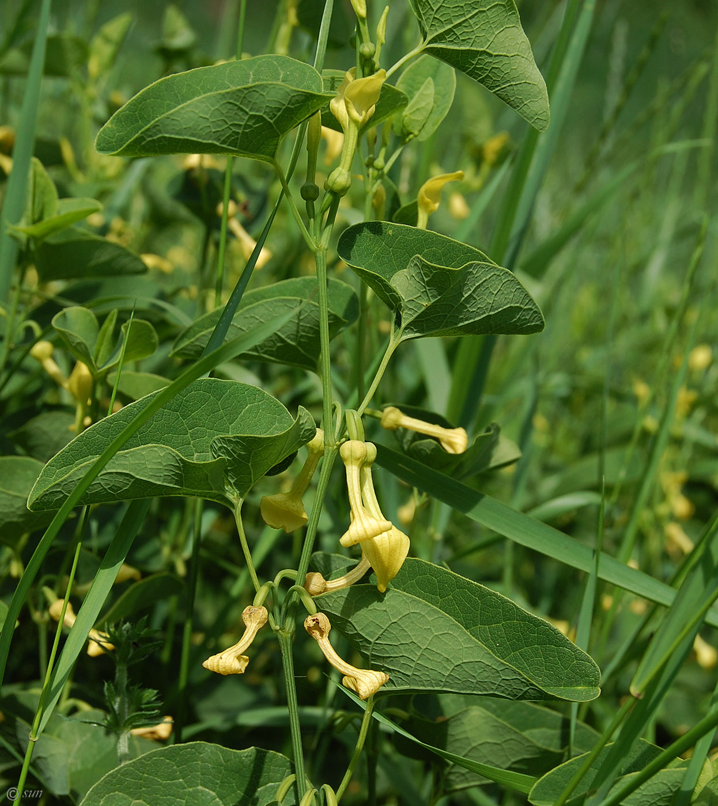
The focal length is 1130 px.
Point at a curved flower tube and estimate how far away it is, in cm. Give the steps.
Position in the image: (292, 499)
Edge pixels: (274, 528), (324, 432)
Span in the image = √((324 - 274)² + (528 - 432)²) = 108 px
Physical span ≈ 2.6 cm
Depth = focal length × physical span / span in the image = 1130 × 2.6 / 108 = 27.2 cm
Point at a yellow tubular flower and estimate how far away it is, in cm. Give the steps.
Position in the image: (385, 543)
Edge pixels: (366, 464), (385, 588)
Span in the image = √((385 - 366)² + (588 - 464)²) = 125 px
Physical span ≈ 2.7 cm
Depth = focal length × physical span / span in the image = 1130 × 2.7 / 125 = 24.4 cm
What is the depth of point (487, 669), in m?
0.247
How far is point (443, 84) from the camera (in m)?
0.334
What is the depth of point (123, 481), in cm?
24.7
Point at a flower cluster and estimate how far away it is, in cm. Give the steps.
Position in the image: (365, 525)
Edge pixels: (364, 443), (381, 590)
Span in the image = √((381 - 364)² + (590 - 443)²) = 148 px
Physical span ≈ 3.3 cm
Depth = focal length × physical span / span in the image = 1130 × 3.3 / 148 = 25.2 cm
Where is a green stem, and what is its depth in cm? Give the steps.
Position in the image: (46, 679)
Edge pixels: (15, 802), (83, 521)
Span in the image = √((83 - 15)² + (802 - 521)²) = 289 px
Physical span ≈ 6.5 cm
Depth = focal length × physical span / span in the image = 1130 × 6.5 / 289 = 25.4 cm
